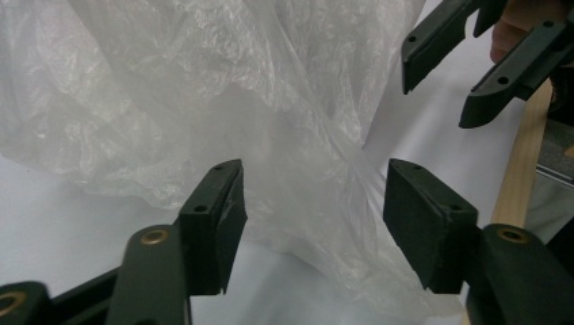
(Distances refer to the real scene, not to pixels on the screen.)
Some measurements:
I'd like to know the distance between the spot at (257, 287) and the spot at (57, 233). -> 11.2cm
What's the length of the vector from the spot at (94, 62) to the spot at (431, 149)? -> 22.5cm
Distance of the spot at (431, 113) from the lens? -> 25.7cm
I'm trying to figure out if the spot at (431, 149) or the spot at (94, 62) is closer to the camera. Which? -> The spot at (94, 62)
